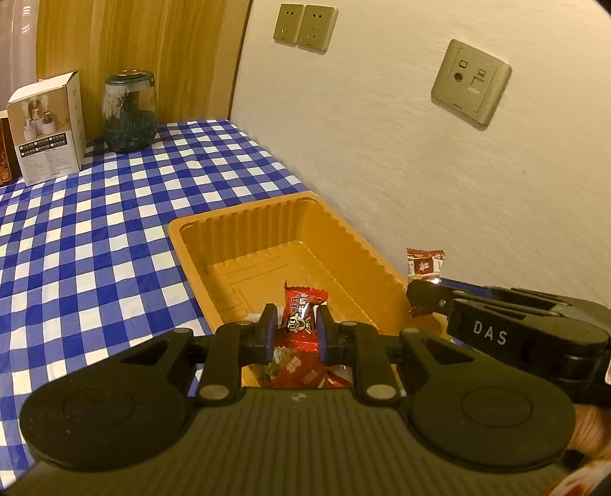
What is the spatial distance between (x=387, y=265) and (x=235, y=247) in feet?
0.633

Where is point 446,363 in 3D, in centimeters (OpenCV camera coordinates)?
(4.6, 3.8, 7.4)

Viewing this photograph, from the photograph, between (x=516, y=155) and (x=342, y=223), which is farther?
(x=342, y=223)

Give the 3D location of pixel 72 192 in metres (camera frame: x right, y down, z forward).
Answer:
(-0.402, -0.087, 0.389)

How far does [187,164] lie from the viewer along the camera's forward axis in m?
0.521

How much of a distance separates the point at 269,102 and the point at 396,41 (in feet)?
1.098

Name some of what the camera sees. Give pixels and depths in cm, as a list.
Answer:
- red candy (303, 311): 15.2 cm
- orange tray (236, 237): 36.0 cm

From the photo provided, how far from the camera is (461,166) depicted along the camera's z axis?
304 millimetres

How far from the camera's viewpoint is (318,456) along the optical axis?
0.041m

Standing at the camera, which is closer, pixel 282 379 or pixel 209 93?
pixel 282 379

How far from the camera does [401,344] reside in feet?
0.293

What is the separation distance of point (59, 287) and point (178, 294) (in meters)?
0.169

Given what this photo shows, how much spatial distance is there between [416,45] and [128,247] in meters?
0.477

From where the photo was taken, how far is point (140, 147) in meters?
0.517

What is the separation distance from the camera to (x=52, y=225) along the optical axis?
0.329 metres

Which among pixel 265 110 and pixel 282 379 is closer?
pixel 282 379

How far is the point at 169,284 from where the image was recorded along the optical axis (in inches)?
12.58

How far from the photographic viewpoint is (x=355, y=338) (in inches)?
3.61
